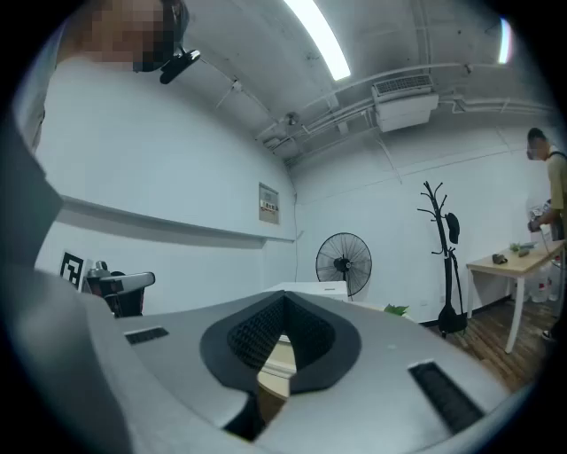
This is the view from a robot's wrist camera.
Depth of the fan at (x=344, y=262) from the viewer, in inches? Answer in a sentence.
The distance from the camera to the fan at (x=344, y=262) is 61.7 inches.
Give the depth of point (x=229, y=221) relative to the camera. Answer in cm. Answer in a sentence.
Seen from the camera, point (x=229, y=221) lies at a depth of 135.0 centimeters.
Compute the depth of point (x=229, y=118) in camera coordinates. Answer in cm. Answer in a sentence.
Along the camera's viewing axis, point (x=229, y=118) is 157.9 centimeters out.
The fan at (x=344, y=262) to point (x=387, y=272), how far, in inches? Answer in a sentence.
Taking depth into account, the fan at (x=344, y=262) and point (x=387, y=272) are 27.3 inches apart.
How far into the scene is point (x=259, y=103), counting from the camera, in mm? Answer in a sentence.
Point (x=259, y=103) has a depth from the camera of 1418 millimeters.
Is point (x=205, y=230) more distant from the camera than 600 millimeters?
yes
